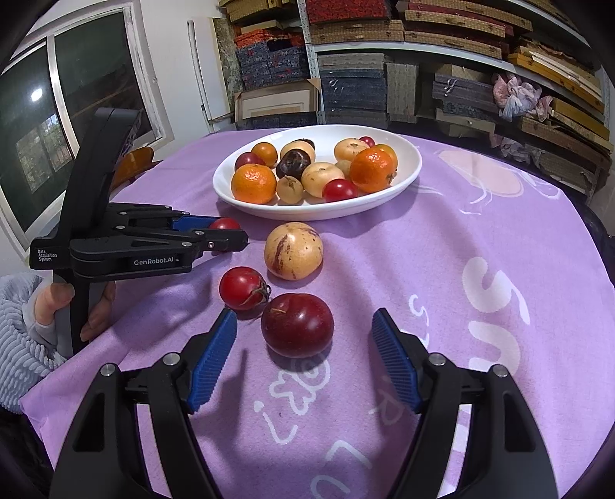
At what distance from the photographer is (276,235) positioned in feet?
0.568

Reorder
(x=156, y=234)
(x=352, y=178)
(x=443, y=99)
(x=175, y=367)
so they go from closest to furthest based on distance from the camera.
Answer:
(x=175, y=367)
(x=156, y=234)
(x=352, y=178)
(x=443, y=99)

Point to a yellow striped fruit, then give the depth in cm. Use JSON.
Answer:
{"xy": [293, 250], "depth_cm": 16.5}

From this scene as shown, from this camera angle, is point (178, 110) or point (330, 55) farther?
point (178, 110)

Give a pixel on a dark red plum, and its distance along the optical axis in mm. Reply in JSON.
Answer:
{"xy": [297, 325], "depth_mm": 116}

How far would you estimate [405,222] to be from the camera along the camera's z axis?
20.6 centimetres

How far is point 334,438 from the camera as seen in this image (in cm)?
9.7

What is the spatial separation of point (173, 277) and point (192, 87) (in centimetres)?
157.9

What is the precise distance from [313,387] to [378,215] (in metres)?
0.163

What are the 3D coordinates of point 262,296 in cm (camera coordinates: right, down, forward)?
(-2.8, 3.0, 15.6)

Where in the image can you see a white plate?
(231, 194)

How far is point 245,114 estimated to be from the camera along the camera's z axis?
4.679 feet

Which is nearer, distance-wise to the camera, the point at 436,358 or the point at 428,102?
the point at 436,358

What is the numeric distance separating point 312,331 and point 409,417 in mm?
76

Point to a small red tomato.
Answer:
[225, 223]

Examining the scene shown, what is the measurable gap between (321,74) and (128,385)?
1.564m

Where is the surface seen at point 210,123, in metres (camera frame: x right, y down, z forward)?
(-0.660, -0.907, 1.390)

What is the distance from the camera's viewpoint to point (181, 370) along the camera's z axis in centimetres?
6.5

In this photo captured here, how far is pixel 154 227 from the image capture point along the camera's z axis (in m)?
0.185

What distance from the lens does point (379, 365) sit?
124mm

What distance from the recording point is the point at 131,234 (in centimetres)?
13.1

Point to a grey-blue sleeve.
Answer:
[23, 338]
